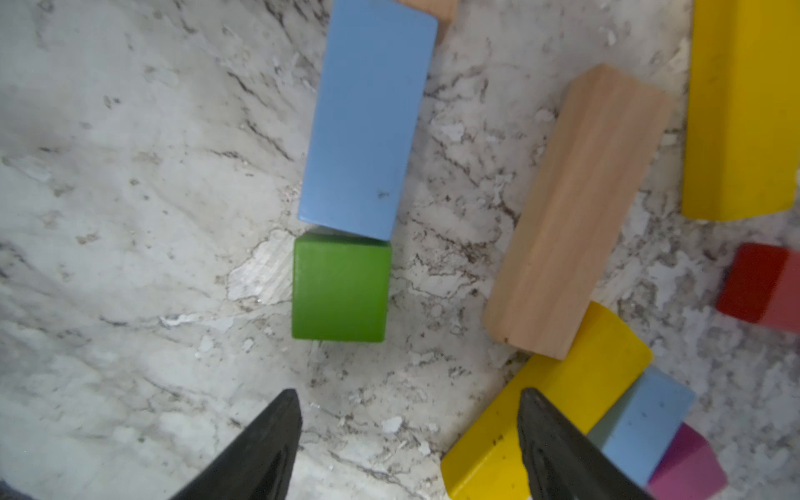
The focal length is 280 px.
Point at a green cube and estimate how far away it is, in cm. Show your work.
Pixel: (340, 288)
Opposite edges: (292, 283), (388, 288)
Size in pixels = sqrt((388 - 292)^2 + (288 - 283)^2) = 96 px
True size: about 2.9 cm
Depth = focal length * true size / size in pixels = 280 * 2.9 / 96 = 8.5 cm
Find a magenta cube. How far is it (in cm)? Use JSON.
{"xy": [688, 467], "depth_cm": 11.8}
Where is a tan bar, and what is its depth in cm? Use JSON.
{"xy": [576, 211], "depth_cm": 9.3}
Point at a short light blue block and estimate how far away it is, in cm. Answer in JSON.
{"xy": [644, 411], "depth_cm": 11.1}
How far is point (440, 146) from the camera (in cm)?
9.8
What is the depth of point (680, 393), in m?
0.111
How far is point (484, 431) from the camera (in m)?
0.112
